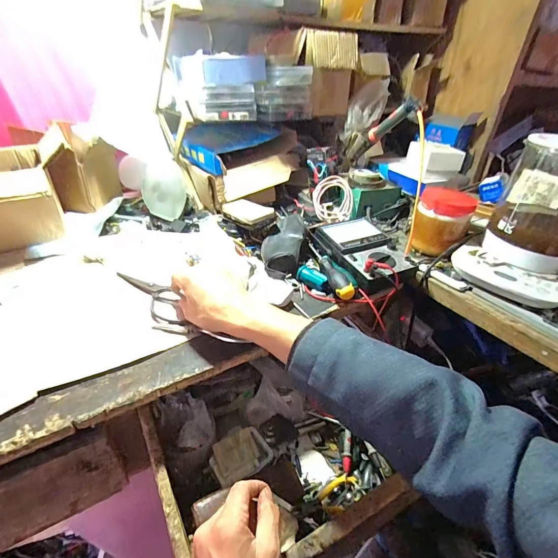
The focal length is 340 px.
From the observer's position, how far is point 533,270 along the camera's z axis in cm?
54.0

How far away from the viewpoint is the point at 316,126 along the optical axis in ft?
2.79

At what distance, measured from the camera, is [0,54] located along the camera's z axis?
0.67 meters

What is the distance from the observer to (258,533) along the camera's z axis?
1.040 feet

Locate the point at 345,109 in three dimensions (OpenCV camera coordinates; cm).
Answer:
(15.4, -39.3, 78.7)

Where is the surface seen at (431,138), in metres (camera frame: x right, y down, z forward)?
(0.434, -0.399, 0.968)

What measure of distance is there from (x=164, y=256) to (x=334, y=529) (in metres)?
0.48

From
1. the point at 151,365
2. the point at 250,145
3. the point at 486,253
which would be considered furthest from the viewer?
the point at 250,145

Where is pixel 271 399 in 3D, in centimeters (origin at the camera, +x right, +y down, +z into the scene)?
(-1.3, 19.7, 55.6)

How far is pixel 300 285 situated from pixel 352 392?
26.4 cm

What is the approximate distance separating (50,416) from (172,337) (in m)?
0.16

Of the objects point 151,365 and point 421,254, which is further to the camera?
point 421,254

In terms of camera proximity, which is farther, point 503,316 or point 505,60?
point 505,60

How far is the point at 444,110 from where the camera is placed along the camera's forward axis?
1.02 metres

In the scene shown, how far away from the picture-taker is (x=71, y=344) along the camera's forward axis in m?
0.45

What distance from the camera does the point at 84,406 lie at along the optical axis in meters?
0.38

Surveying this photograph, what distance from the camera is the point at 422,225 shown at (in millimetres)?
618

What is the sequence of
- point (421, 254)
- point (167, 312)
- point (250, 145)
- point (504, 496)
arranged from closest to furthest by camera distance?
1. point (504, 496)
2. point (167, 312)
3. point (421, 254)
4. point (250, 145)

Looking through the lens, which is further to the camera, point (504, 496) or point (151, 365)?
point (151, 365)

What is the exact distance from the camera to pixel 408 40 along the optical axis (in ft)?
2.85

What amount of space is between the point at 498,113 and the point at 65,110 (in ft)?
3.55

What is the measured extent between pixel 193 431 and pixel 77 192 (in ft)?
1.71

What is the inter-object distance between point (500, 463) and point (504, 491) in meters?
0.02
